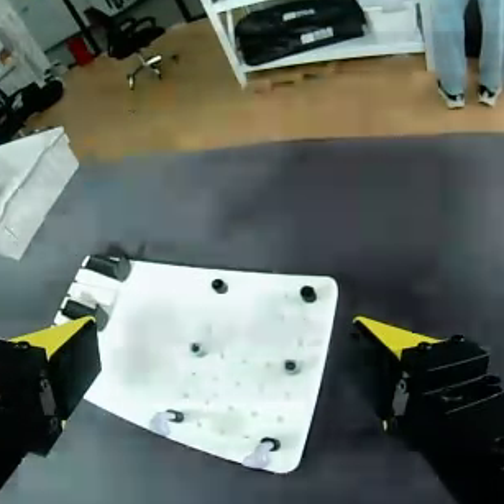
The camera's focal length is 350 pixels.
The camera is 26.1 centimetres above the tabletop.
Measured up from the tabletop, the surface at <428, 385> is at 17.2 centimetres.
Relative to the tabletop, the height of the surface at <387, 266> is 0.0 centimetres.
